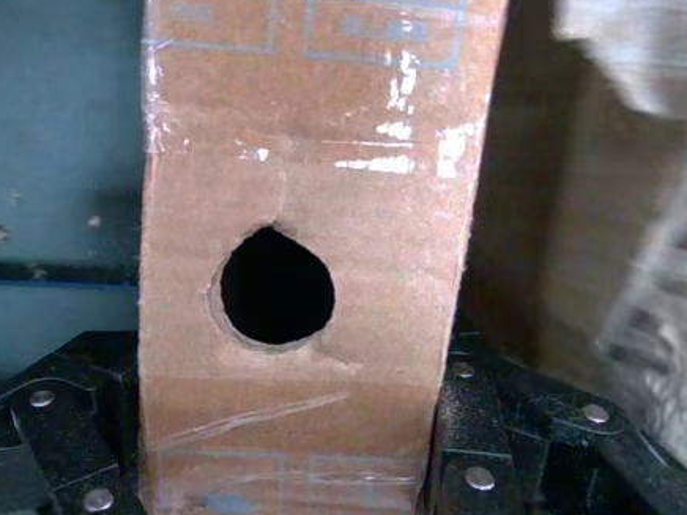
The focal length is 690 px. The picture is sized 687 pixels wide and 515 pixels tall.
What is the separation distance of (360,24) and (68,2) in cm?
17.1

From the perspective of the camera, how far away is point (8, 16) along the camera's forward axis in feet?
0.731

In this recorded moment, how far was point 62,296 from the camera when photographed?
0.238m

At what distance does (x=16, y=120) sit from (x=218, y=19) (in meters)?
0.169

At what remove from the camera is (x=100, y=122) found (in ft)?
0.784

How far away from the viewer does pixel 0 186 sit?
23.4cm

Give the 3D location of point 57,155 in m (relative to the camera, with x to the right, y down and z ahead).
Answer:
(-0.103, -0.037, 0.237)

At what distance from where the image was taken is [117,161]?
0.244 m

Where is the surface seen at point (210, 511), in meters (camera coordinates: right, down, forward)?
(-0.023, 0.044, 0.117)

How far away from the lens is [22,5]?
8.78 inches

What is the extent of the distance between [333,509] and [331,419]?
0.018 metres

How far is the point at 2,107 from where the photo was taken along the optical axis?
9.00 inches

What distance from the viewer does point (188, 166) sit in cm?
9.9

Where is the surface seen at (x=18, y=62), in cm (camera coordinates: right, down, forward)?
(-11.3, -6.8, 22.7)

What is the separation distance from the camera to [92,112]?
0.238 m

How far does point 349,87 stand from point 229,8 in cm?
2.0

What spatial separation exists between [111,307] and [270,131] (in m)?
0.167
